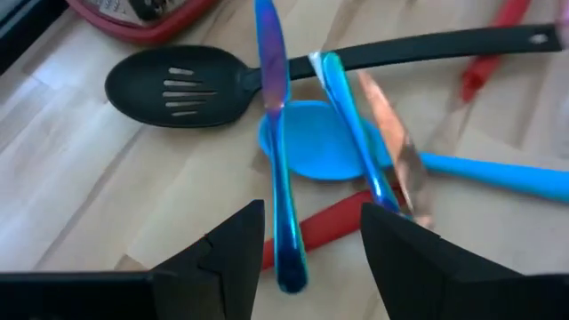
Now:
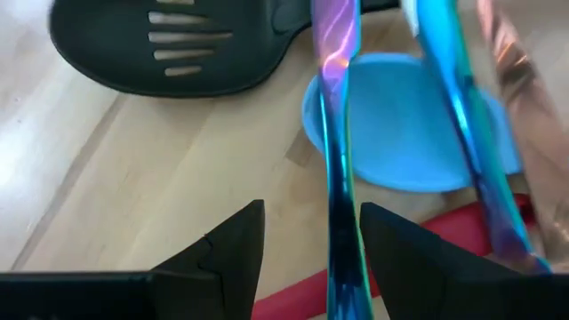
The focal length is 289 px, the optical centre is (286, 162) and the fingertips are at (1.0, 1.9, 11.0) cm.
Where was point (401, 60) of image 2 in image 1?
[317, 104]
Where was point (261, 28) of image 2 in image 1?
[234, 88]
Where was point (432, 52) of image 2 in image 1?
[335, 99]
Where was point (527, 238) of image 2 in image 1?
[398, 205]
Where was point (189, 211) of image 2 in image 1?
[184, 205]
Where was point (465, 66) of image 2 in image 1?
[354, 106]
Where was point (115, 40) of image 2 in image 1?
[144, 91]
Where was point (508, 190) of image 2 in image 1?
[385, 177]
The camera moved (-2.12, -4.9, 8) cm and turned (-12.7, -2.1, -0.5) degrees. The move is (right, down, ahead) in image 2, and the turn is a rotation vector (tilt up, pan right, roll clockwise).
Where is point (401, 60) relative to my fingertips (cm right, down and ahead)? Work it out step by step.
In image 1: (317, 104)
Lens distortion: small
Without the rotation = (317, 104) rotated by (12.7, 2.1, 0.5) degrees = (331, 33)
Disparity in x = 331 - 401 = -70 px
Pixels from centre = 331 - 286 = 45 px
Depth = (focal length * move right - pixels from centre * move ahead) / disparity = (289 * (-2.12) - 45 * 8) / (-70) = (-612.68 - 360) / (-70) = -972.68 / (-70) = 13.9 cm
Right of the camera = (x - centre x) * depth / focal length = (401 - 286) * 13.9 / 289 = 5.5 cm
Down from the camera = (y - centre y) * depth / focal length = (60 - 162) * 13.9 / 289 = -4.9 cm
From the fingertips = (right, down, depth) - fingertips = (5.5, -4.9, 13.9) - (1.0, 1.9, 11.0) = (4.5, -6.8, 2.9) cm
Between the fingers? no
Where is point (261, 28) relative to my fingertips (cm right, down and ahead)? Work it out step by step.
In image 1: (234, 88)
Lens distortion: small, but the shift is too small to rely on once the turn is undone
Depth ≈ 16.3 cm
Right of the camera = (x - centre x) * depth / focal length = (261 - 286) * 16.3 / 289 = -1.4 cm
Down from the camera = (y - centre y) * depth / focal length = (28 - 162) * 16.3 / 289 = -7.6 cm
From the fingertips = (right, down, depth) - fingertips = (-1.4, -7.6, 16.3) - (1.0, 1.9, 11.0) = (-2.4, -9.5, 5.3) cm
Between the fingers? no
